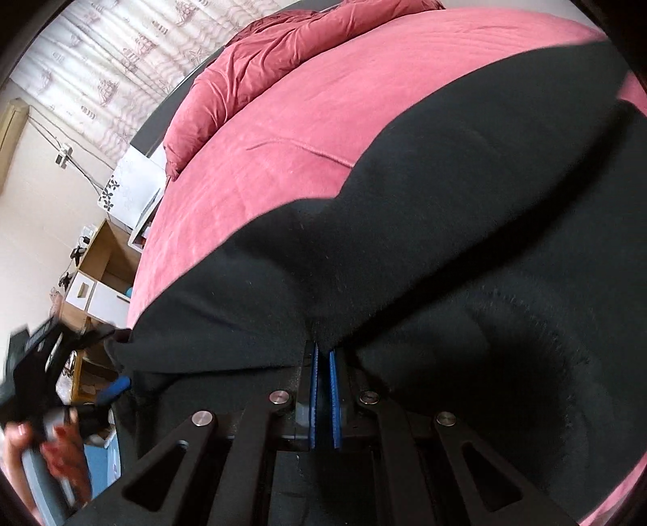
Q: Please report the distance between the lens and the spot at pixel column 147, row 189. Measure in cm. Answer in a sentence.
A: The camera depth at the spot at pixel column 147, row 189 is 136.0 cm.
Q: Please report the distance between the lens and the spot at pixel column 230, row 196. Measure in cm. Answer in a sentence.
A: The camera depth at the spot at pixel column 230, row 196 is 37.2 cm.
Q: Please report the distance between the lens and the spot at pixel column 112, row 314. Measure in cm. Answer in a sentence.
A: The camera depth at the spot at pixel column 112, row 314 is 106.2 cm.
Q: Please report the distance between the lens and the spot at pixel column 159, row 223. Measure in cm. Answer in a sentence.
A: The camera depth at the spot at pixel column 159, row 223 is 68.9 cm.
Q: Please report the distance between the lens and the spot at pixel column 139, row 181. Measure in cm. Answer in a sentence.
A: The camera depth at the spot at pixel column 139, row 181 is 129.0 cm.
Q: Please report the distance between the lens and the spot at pixel column 227, row 163. Measure in cm. Answer in a sentence.
A: The camera depth at the spot at pixel column 227, row 163 is 48.2 cm.
Q: So how far away from us is the spot at pixel column 320, row 114 in this picture (cm)? Answer in a sentence.
A: The depth of the spot at pixel column 320, row 114 is 33.5 cm.
Q: need distance the spot at pixel column 112, row 314 to the spot at pixel column 227, row 163
Measure in cm. Answer in a sentence.
A: The spot at pixel column 112, row 314 and the spot at pixel column 227, row 163 are 124.4 cm apart.
